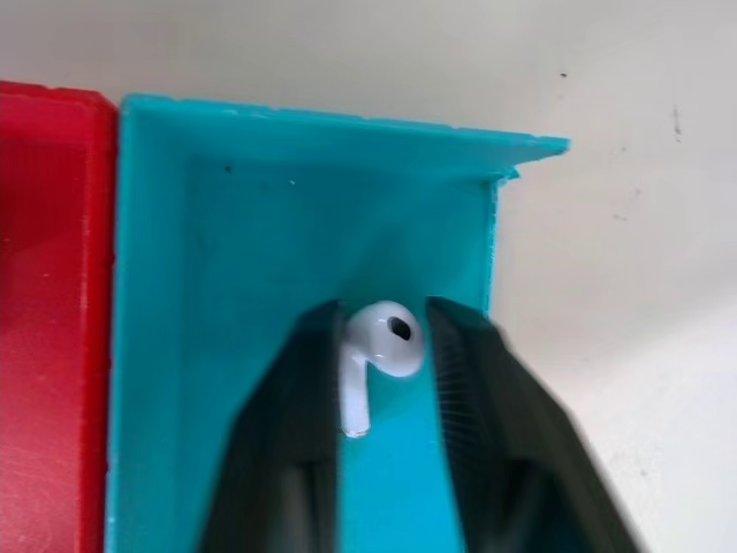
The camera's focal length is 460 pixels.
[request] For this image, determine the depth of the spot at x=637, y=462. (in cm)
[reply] Roughly 13.6 centimetres.
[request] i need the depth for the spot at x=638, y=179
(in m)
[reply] Maybe 0.126 metres.
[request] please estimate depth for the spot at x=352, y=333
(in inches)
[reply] It's roughly 3.8 inches from the lens.
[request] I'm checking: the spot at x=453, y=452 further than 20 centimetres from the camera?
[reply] No.
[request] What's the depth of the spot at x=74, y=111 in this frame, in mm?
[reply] I'd estimate 76 millimetres.
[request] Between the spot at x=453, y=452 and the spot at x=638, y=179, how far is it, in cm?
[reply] About 9.7 centimetres.
